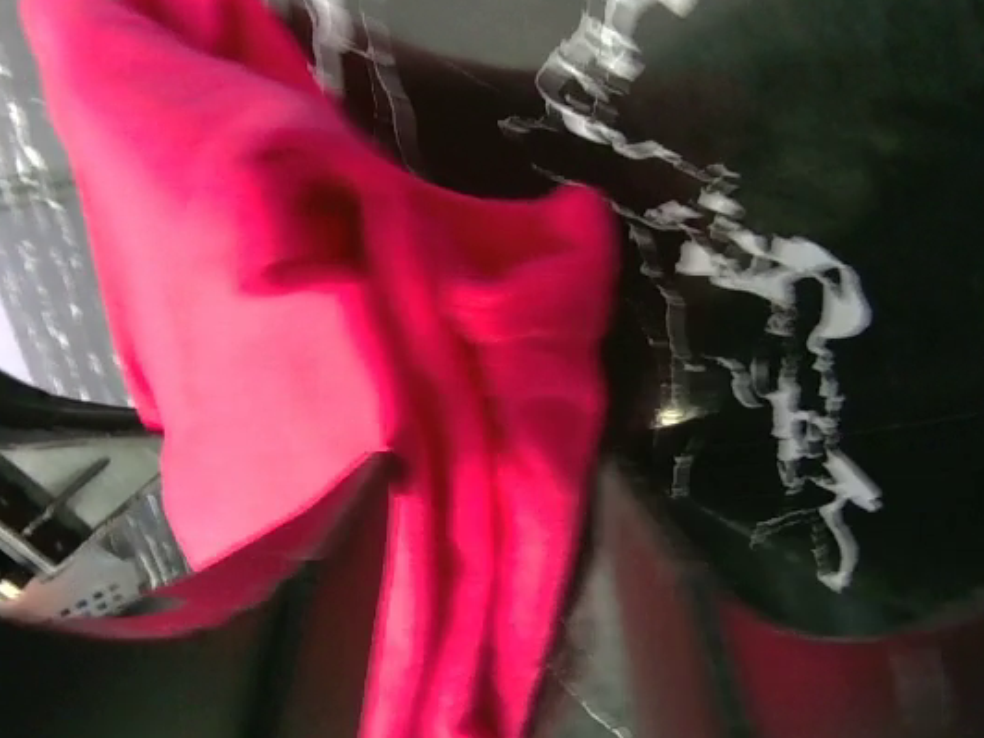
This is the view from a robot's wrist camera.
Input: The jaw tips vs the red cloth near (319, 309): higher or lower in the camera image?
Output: Lower
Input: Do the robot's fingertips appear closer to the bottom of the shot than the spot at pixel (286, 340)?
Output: Yes
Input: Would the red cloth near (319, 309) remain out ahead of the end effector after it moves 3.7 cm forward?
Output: No
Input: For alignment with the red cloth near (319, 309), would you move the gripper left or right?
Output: Left
